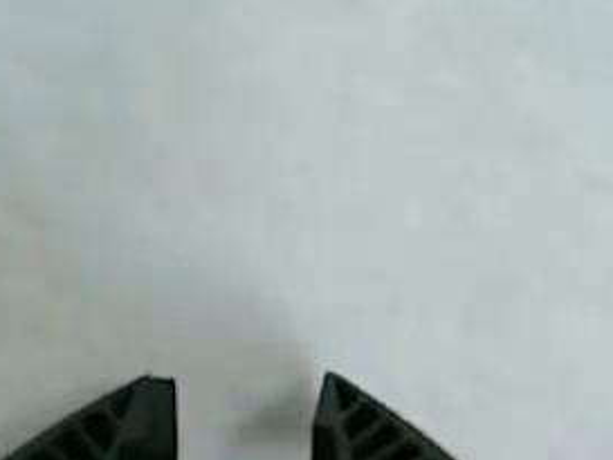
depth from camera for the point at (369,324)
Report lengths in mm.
Roughly 138 mm

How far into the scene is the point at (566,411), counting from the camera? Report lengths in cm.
Roughly 14.2 cm

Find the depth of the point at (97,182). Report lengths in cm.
Roughly 13.1 cm

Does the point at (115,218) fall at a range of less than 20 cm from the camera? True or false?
True

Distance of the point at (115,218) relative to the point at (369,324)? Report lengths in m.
Roughly 0.037 m

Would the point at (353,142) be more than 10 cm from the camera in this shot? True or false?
True

